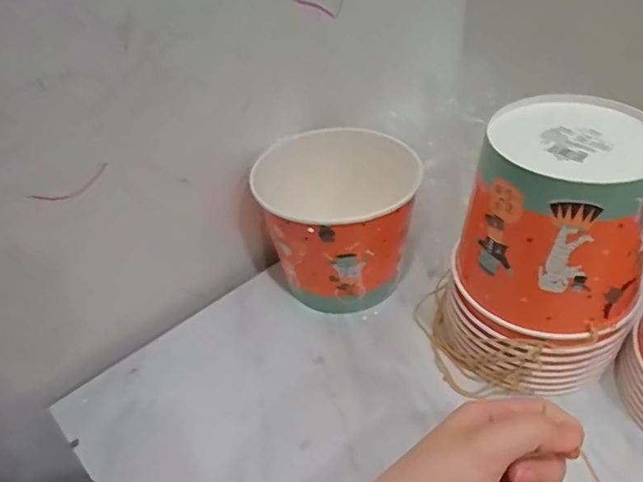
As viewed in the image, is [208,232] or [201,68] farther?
[208,232]

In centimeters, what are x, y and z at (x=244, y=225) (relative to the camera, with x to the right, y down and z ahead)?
(-8.2, -1.7, 56.5)

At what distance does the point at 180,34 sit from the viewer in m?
0.394

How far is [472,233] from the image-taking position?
0.408 meters

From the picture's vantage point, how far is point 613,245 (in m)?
0.337

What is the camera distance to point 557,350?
386mm

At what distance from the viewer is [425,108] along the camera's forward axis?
0.649 meters

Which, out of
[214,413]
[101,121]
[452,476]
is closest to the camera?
[452,476]

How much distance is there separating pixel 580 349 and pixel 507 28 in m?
0.447

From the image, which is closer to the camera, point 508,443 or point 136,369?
point 508,443

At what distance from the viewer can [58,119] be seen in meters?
0.387

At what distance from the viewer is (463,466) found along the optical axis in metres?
0.251

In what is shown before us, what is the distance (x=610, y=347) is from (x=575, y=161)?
0.171 m

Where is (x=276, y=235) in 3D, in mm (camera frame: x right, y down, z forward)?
(-41, -5, 484)

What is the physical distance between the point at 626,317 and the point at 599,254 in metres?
0.088

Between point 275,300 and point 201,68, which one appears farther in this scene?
point 275,300

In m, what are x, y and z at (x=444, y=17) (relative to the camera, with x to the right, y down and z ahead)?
(0.149, -0.269, 0.603)

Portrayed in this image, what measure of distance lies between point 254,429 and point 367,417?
100 mm

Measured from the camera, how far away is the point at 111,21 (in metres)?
0.359

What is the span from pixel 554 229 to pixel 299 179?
27.9cm

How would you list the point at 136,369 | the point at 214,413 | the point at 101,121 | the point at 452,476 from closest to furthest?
the point at 452,476 → the point at 101,121 → the point at 214,413 → the point at 136,369

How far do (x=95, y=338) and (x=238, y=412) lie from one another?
0.174m

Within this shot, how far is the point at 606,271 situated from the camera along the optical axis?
34.8 cm
